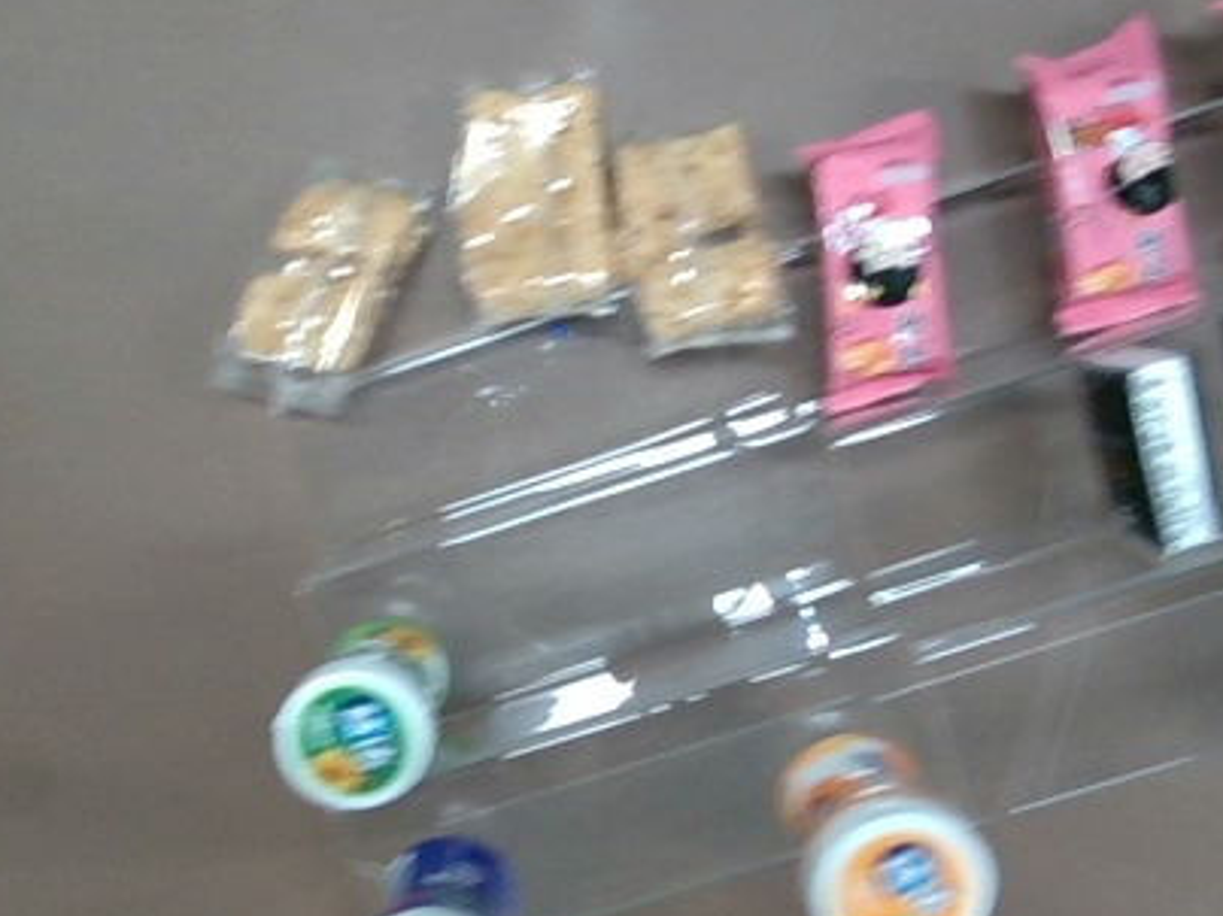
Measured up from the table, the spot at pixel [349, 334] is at 4.3cm.
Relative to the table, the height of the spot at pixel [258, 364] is 3.6cm.
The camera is 58.7cm above the table.
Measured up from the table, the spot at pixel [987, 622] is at 0.0cm.
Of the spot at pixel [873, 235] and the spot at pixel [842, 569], the spot at pixel [873, 235] is higher.
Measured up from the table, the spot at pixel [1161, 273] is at 6.1cm.
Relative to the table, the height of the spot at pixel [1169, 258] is 6.2cm.
